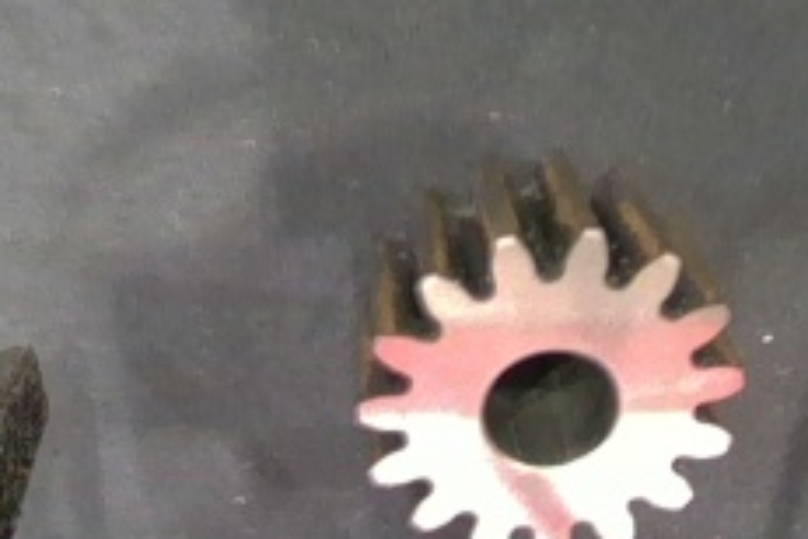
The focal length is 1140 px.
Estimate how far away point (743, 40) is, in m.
0.13
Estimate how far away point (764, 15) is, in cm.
13.0
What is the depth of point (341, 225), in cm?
14.2
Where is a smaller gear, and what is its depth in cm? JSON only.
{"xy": [547, 348], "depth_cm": 12.4}
